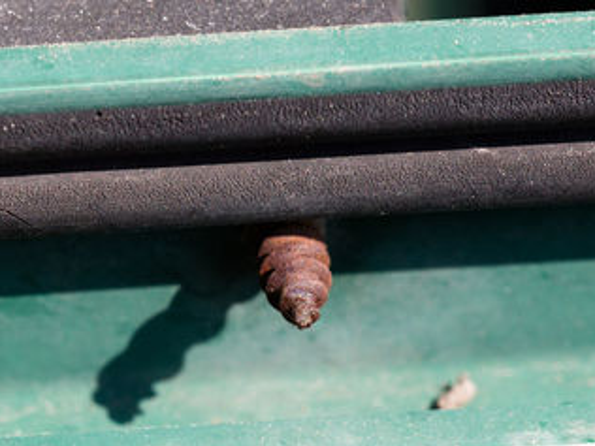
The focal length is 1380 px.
Question: What is the depth value of the rusty screw near (296, 270)?
Answer: 0.130 metres.

Question: Check: point (183, 113) nearer than 0.2 metres to camera? True or false?
Answer: True.

Question: Compute the depth of point (447, 345) in camera coordinates.
Answer: 0.161 metres.

Question: For this image, determine the depth of point (582, 232).
Answer: 0.151 metres.

Question: What is the distance between the camera and point (541, 296)?
Answer: 0.156 metres.

